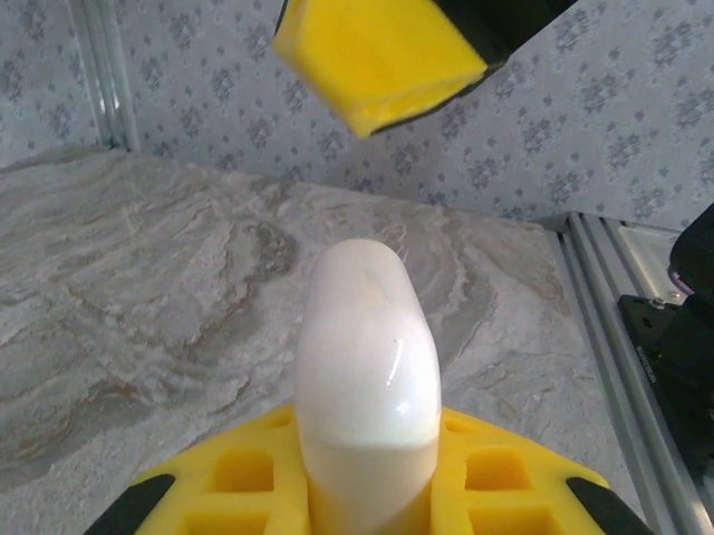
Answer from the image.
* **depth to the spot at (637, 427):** 32.2 cm.
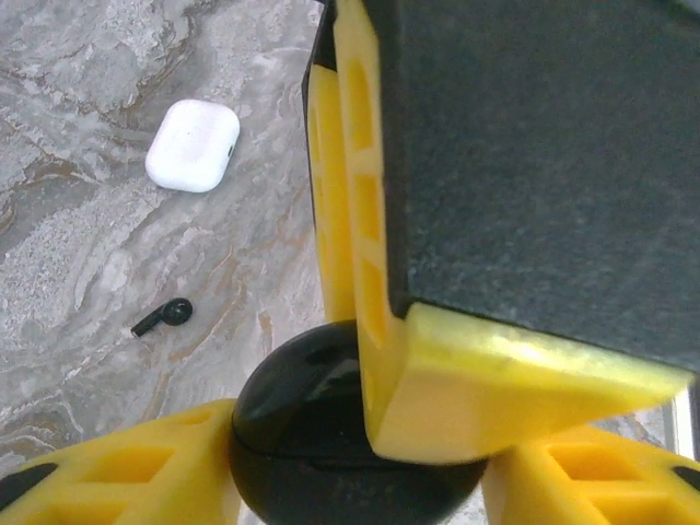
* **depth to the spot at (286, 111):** 27.5 cm.
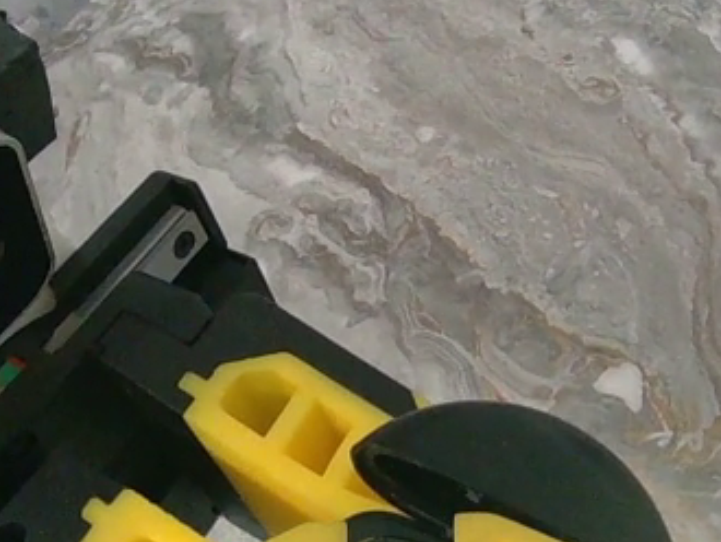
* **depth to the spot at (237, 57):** 55.7 cm.
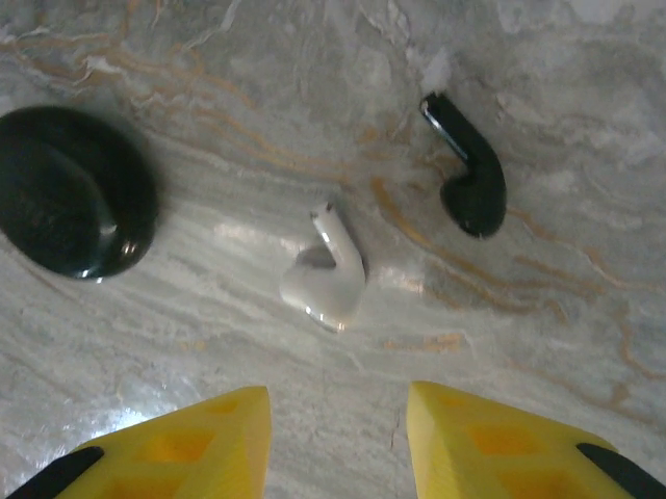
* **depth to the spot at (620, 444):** 11.5 cm.
